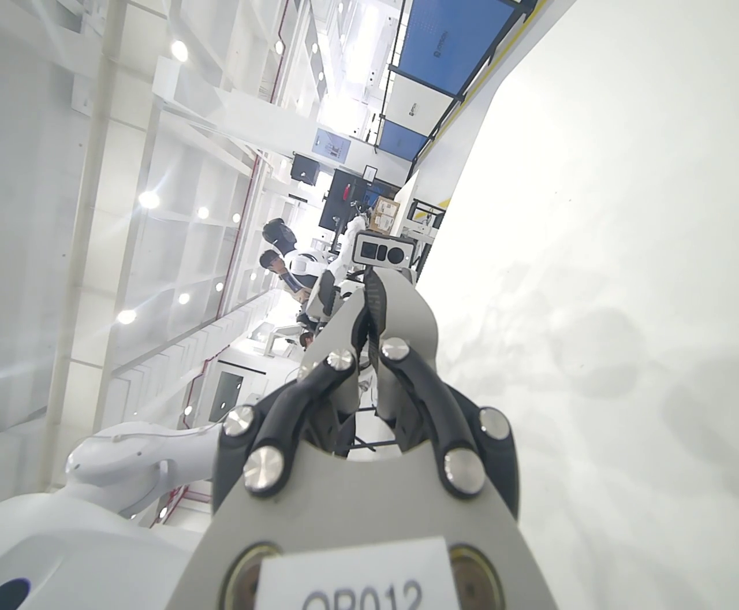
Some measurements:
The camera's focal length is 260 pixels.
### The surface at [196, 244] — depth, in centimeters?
400.5 centimeters

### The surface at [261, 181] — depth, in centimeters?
465.4 centimeters

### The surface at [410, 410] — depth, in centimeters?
8.0 centimeters

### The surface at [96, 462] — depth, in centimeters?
36.2 centimeters

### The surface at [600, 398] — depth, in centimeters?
16.9 centimeters

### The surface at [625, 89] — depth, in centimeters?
22.7 centimeters

